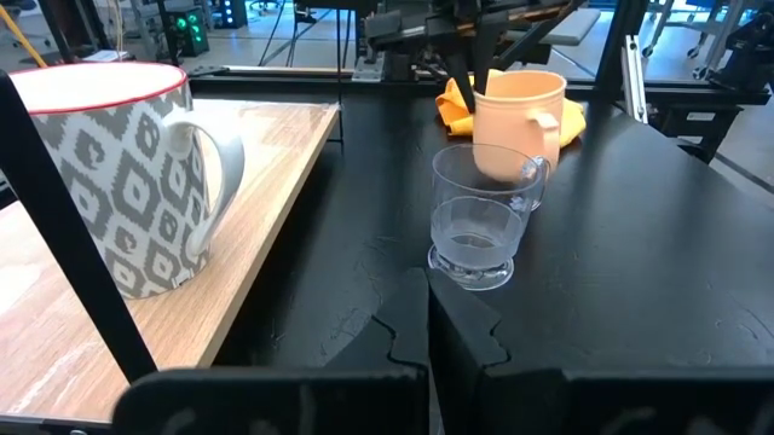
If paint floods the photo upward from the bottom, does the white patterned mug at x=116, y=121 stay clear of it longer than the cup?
yes

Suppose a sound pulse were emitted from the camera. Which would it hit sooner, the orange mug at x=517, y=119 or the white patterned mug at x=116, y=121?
the white patterned mug

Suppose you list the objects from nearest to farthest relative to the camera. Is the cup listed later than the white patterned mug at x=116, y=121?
yes

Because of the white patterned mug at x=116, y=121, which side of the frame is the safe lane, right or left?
right

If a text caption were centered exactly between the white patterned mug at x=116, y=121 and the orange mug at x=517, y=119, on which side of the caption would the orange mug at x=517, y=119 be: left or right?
right

